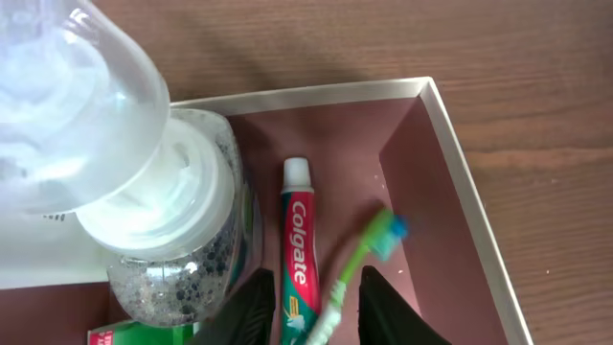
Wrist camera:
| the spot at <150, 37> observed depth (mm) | 257 |
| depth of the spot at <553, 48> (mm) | 278 |
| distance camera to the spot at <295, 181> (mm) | 195 |
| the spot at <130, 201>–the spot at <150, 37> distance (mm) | 237 |
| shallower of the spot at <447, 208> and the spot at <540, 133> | spot at <447, 208> |
